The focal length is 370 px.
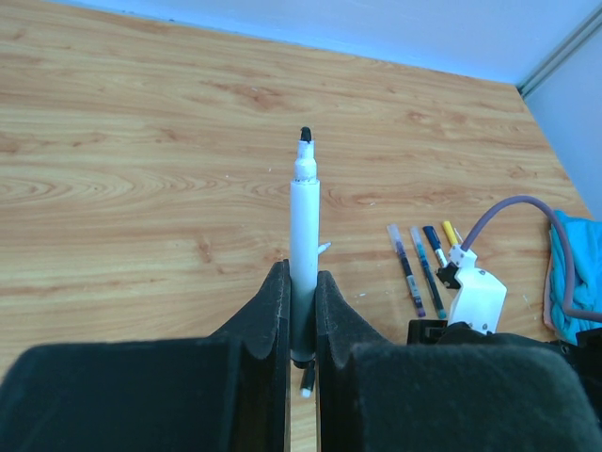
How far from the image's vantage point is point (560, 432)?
0.03m

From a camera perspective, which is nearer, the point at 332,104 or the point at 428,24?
the point at 332,104

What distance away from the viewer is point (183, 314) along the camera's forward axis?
401mm

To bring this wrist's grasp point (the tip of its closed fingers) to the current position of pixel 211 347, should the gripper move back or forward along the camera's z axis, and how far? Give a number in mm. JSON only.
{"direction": "back", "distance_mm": 115}

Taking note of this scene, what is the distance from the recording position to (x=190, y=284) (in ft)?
1.38

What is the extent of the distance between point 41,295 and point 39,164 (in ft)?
0.53

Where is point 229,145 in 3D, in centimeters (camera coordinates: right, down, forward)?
(-11.2, -12.1, 53.1)

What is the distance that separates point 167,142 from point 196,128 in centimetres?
4.8

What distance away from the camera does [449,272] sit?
1.222 feet

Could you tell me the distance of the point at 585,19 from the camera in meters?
0.79

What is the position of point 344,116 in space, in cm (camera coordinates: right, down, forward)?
(6.7, -19.8, 64.5)

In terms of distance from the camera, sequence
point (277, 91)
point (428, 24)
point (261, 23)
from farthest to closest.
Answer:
point (428, 24)
point (261, 23)
point (277, 91)

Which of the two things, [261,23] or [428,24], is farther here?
[428,24]

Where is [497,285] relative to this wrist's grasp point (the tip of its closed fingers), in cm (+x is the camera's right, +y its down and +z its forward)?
(18.5, 3.6, 20.3)

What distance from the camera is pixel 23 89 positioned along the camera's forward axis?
0.47m

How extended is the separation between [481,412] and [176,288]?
0.42 m

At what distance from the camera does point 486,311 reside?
1.158 feet

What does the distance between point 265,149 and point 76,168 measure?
0.25 meters

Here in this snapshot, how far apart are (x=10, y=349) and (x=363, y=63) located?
71.7cm

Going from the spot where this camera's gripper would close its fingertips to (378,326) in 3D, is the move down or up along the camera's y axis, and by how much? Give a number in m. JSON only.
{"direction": "down", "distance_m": 0.106}

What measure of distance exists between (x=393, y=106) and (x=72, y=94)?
0.53 m

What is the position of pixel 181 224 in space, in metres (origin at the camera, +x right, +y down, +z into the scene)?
(-0.154, -0.006, 0.450)

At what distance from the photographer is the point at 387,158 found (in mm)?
627

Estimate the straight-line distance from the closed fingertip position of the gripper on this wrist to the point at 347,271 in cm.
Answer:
35.3

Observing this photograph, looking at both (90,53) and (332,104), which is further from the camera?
(332,104)

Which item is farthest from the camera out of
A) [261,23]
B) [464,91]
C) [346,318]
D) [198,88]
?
[464,91]

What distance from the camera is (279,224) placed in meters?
0.50
